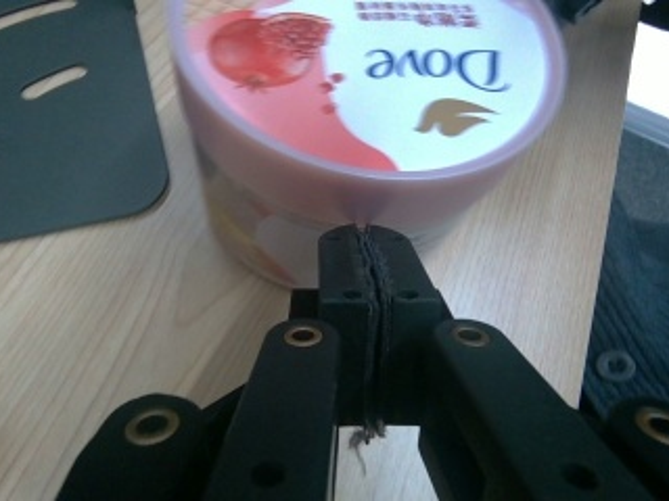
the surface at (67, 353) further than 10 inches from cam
No
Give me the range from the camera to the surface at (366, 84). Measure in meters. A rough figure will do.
About 0.08 meters
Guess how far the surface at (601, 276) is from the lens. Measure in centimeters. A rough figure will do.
About 19 centimeters
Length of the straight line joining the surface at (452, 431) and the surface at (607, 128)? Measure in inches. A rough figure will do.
About 8 inches
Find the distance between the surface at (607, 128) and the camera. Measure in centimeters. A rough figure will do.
About 21 centimeters
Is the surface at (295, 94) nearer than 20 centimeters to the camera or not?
Yes
